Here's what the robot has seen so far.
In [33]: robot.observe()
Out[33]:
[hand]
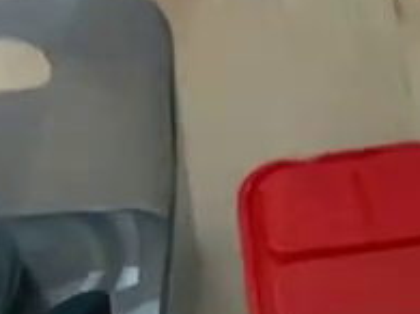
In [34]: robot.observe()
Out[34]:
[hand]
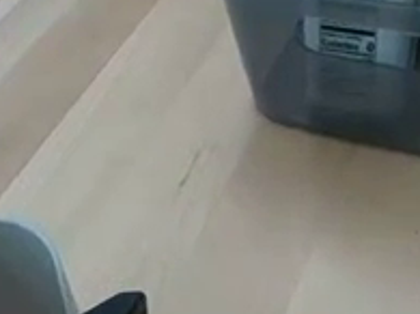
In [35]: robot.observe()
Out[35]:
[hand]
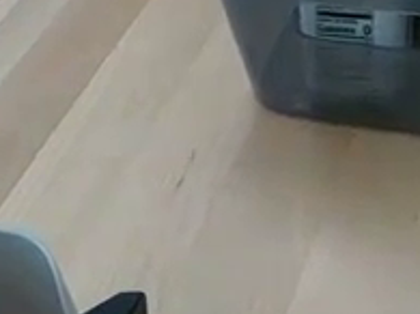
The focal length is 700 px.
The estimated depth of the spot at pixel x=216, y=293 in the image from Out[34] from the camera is 26.8 centimetres.
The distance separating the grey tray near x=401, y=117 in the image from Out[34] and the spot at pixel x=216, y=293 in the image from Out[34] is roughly 10.4 centimetres.
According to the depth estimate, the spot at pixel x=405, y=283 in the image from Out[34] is 25.8 centimetres from the camera.
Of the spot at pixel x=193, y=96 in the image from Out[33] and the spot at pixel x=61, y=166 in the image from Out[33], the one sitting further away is the spot at pixel x=193, y=96 in the image from Out[33].
